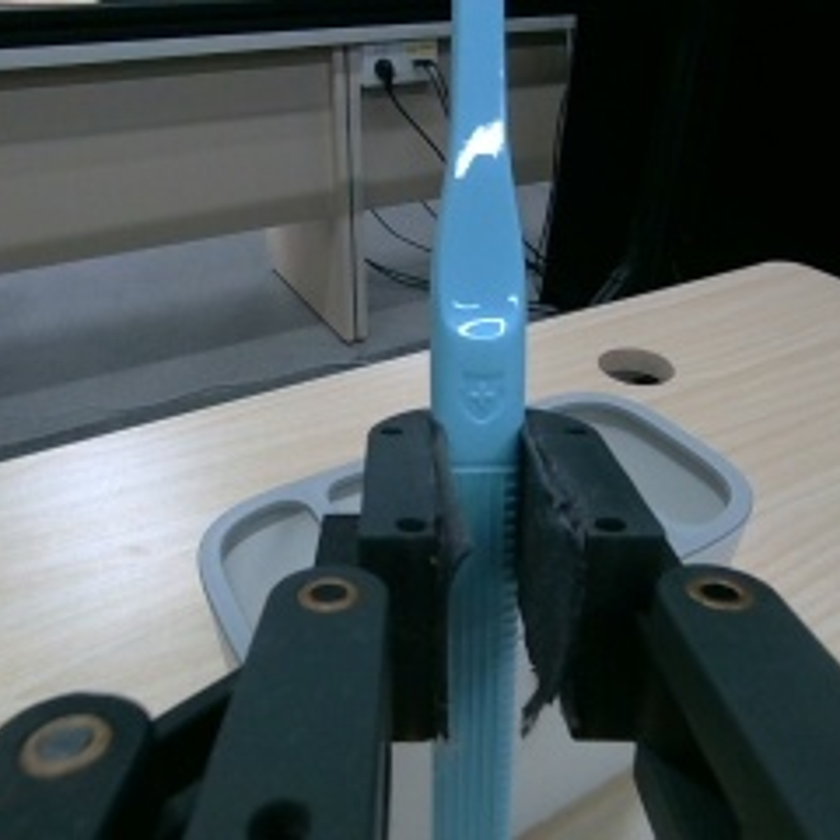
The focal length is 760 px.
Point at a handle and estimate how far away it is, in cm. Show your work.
Position in the image: (477, 421)
Edges: (439, 420), (523, 420)
Apparent size = 523 - 439 = 84 px
Real size ≈ 1.0 cm
Distance from the camera = focal length · real size / apparent size = 760 · 1.0 / 84 = 9.0 cm
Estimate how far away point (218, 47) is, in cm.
135.0
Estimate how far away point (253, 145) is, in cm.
158.4
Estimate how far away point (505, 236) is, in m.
0.090
